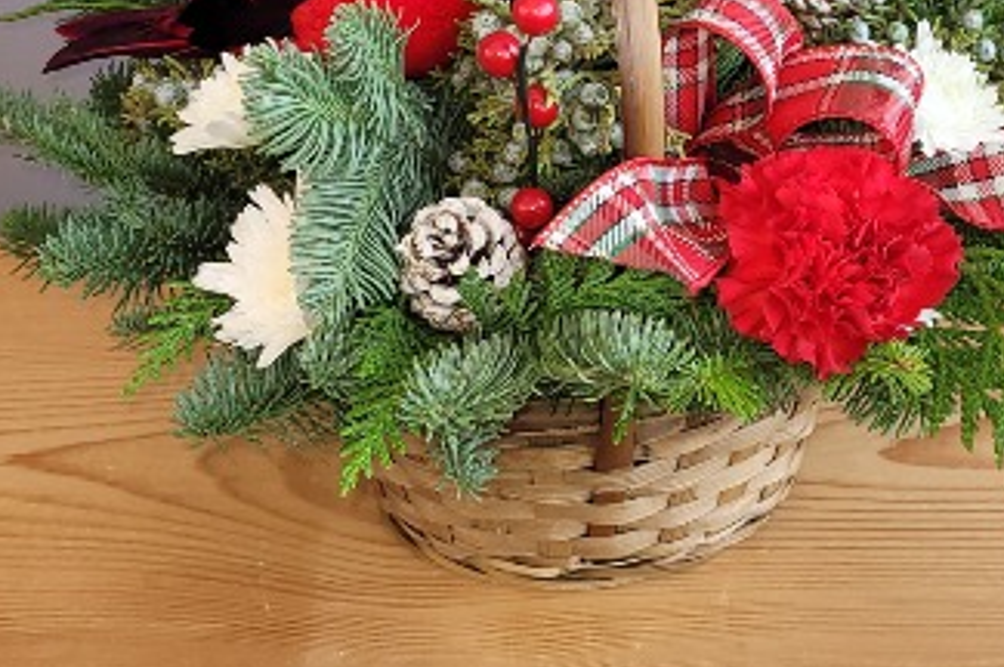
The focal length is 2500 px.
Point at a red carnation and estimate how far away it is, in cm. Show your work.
Position in the image: (832, 254)
Edges: (733, 254), (959, 254)
Apparent span = 959 - 733 = 226 px
True span: about 6.6 cm
Distance = focal length * true span / apparent span = 2500 * 6.6 / 226 = 73.0 cm
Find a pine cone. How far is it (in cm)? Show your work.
Position in the image: (455, 257)
Edges: (418, 313), (489, 205)
Apparent span = sqrt((489 - 418)^2 + (313 - 205)^2) = 129 px
True span: about 3.8 cm
Distance = focal length * true span / apparent span = 2500 * 3.8 / 129 = 73.6 cm
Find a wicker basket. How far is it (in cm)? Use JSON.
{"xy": [579, 452], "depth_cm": 78.3}
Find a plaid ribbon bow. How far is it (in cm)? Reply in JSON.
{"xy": [801, 115], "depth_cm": 77.9}
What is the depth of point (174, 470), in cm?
91.8
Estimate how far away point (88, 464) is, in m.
0.928
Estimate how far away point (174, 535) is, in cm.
88.2
